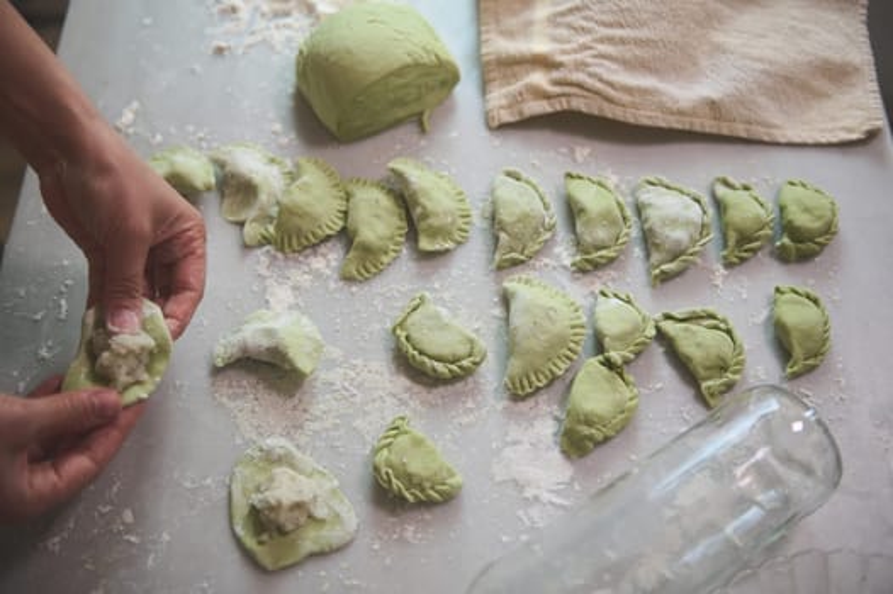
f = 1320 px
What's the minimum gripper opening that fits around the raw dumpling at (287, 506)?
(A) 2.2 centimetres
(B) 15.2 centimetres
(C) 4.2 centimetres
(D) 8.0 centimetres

D

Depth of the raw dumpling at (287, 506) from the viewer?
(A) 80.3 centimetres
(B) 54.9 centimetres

A

